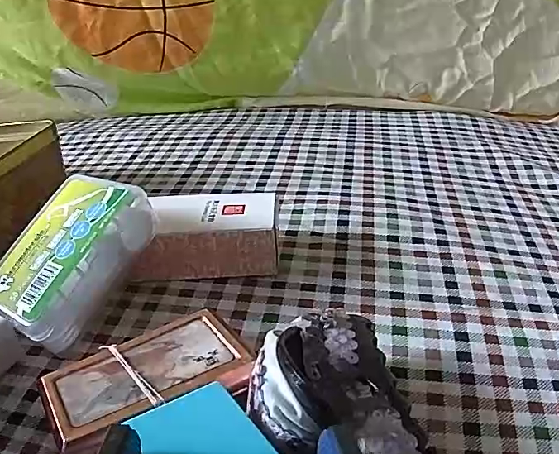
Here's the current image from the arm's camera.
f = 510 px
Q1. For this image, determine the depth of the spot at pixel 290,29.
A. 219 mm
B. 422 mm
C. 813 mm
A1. B

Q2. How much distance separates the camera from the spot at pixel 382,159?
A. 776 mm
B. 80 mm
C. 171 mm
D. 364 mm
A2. D

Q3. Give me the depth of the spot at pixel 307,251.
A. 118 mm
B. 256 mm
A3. B

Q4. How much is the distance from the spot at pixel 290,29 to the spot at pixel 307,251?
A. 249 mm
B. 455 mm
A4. A

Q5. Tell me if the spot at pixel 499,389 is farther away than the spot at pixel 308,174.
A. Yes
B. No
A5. B

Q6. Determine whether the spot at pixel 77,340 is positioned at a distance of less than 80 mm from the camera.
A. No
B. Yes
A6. A

